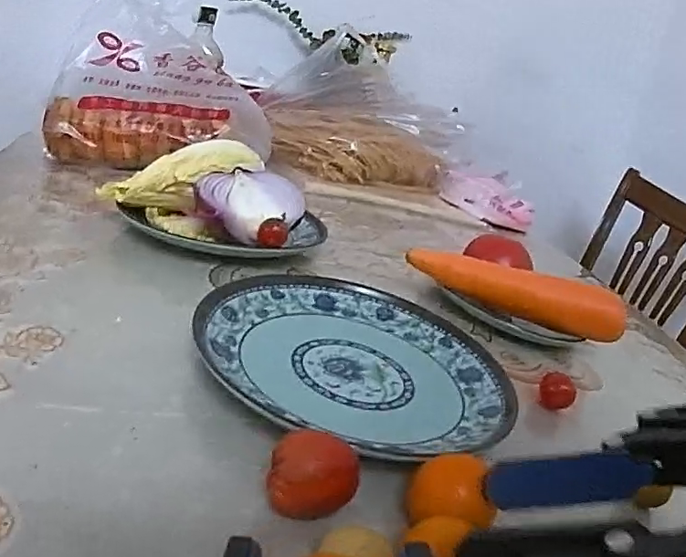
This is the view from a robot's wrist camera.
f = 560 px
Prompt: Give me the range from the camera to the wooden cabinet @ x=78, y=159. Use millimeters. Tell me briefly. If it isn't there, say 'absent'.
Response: absent

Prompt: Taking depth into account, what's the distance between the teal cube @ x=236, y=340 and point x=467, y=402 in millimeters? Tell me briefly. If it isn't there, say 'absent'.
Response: absent

Prompt: Guess how far point x=100, y=260 is from the lens. Use millimeters. Tell me briefly.
Response: Somewhere near 361 millimeters.

Prompt: i need the depth for point x=505, y=52
Use millimeters. Tell me briefly.
Response: It's roughly 1350 millimeters from the lens.

Prompt: At which pixel can you see a blue-patterned plate, and how far away, in millimeters? If it isn't there, say 'absent'.
Response: x=356, y=373, 296 millimeters

